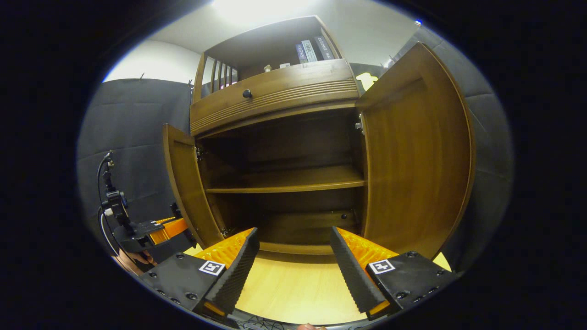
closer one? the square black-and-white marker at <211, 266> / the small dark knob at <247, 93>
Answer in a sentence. The square black-and-white marker is the nearer one.
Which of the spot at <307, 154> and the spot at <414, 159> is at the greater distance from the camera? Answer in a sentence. The spot at <307, 154>, it's more distant.
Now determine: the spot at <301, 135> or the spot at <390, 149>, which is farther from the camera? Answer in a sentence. It's the spot at <301, 135>.
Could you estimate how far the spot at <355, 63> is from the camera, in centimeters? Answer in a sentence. That's 98.7 cm.
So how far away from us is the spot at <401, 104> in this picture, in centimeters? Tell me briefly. Close to 13.1 cm.
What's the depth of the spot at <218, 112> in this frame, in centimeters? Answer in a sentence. It's about 41.9 cm away.
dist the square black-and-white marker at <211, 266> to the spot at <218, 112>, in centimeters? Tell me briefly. Just about 50.4 cm.
